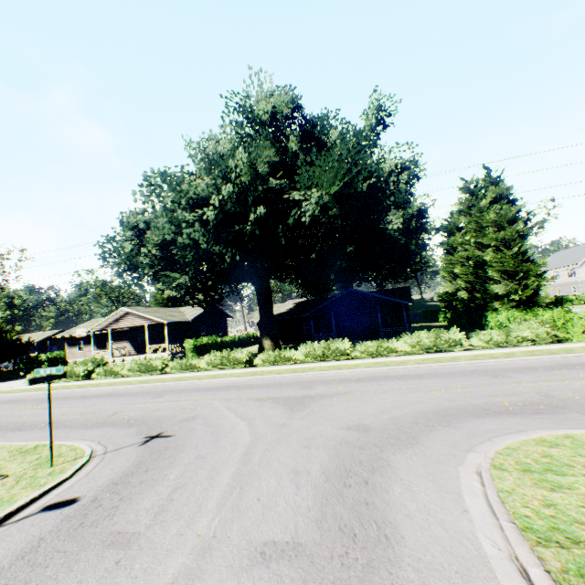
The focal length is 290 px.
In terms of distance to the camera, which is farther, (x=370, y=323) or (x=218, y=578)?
(x=370, y=323)

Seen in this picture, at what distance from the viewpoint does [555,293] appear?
68.0m

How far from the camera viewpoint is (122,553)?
4.48m

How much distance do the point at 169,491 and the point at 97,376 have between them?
23.0 m

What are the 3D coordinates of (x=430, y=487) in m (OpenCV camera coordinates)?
(2.45, 3.47, 5.21)

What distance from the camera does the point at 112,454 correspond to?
8312 mm

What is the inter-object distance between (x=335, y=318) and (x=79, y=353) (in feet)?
118

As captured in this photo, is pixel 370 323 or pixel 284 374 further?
pixel 370 323

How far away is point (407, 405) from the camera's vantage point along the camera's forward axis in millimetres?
9648

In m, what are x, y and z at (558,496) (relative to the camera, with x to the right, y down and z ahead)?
(4.09, 3.14, 4.50)

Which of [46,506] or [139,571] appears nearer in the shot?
[139,571]

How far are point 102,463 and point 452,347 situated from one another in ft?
59.9

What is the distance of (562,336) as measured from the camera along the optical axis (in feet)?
57.9

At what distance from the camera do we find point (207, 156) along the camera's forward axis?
1988cm

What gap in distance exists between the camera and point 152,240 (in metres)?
22.9

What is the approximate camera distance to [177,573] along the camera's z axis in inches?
157

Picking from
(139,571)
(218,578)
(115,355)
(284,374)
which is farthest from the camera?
(115,355)

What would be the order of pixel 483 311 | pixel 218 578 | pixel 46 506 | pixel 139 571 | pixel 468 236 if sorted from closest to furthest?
pixel 218 578 → pixel 139 571 → pixel 46 506 → pixel 483 311 → pixel 468 236

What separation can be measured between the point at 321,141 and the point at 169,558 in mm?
24519

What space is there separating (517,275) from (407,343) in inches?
678

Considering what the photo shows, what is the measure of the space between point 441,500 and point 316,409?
5.78 m

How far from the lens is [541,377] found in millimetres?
11047

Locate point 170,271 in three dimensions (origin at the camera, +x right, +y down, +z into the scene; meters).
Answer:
(-10.16, -1.79, 24.34)
